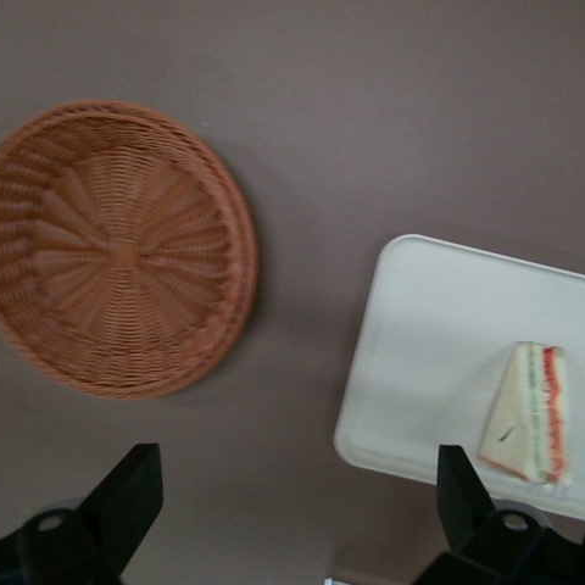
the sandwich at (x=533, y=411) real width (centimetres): 9
